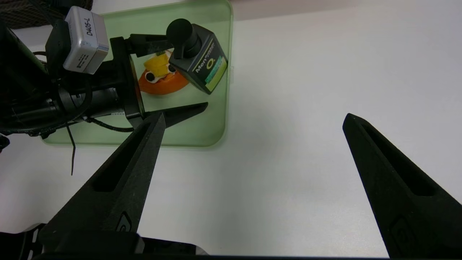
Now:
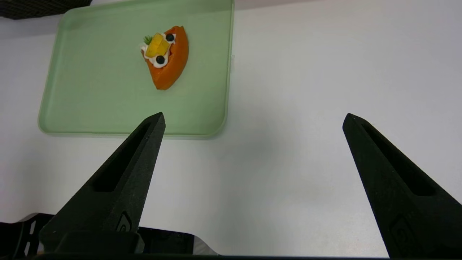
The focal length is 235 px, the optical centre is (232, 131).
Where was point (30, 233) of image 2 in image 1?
[33, 241]
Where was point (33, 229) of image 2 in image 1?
[36, 237]
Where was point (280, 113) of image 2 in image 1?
[279, 125]
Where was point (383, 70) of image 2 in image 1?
[380, 82]
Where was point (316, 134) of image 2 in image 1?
[314, 145]
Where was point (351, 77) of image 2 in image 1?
[348, 89]
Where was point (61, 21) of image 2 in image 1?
hidden
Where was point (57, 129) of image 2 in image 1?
[58, 140]
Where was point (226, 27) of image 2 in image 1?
[224, 38]
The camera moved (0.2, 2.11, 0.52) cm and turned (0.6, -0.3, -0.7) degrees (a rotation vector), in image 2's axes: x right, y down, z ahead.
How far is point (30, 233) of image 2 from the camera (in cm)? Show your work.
In image 1: (33, 241)
Lens distortion: small
With the camera's turn undone = (33, 241) rotated by (-0.6, 0.3, 0.7) degrees = (33, 241)
Disparity in y = 241 - 233 = 8 px, too small to triangulate
Depth by eye: about 54.2 cm
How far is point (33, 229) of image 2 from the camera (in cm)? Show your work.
In image 1: (36, 237)
Lens distortion: small
With the camera's turn undone = (36, 237) rotated by (-0.6, 0.3, 0.7) degrees = (36, 237)
Disparity in y = 237 - 229 = 8 px, too small to triangulate
Depth by eye: about 54.4 cm
